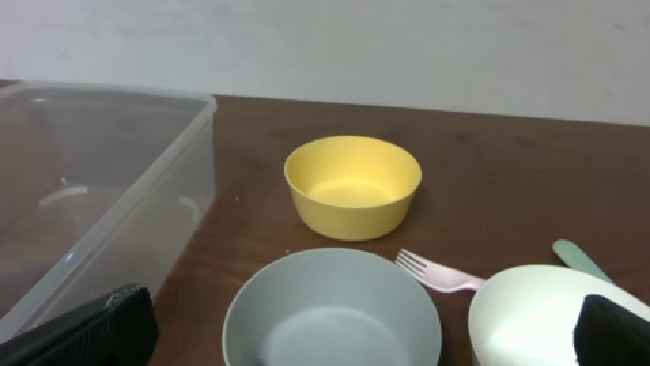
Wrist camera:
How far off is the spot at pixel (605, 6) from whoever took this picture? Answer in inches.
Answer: Depth: 18.6 inches.
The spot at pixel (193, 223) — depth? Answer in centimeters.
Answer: 37.8 centimeters from the camera.
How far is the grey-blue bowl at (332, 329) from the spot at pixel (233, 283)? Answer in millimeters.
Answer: Estimated: 84 millimeters.
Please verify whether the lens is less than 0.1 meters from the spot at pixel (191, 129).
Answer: no
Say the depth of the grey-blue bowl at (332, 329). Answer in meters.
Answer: About 0.297 meters from the camera.
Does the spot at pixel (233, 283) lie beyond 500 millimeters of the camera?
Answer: no
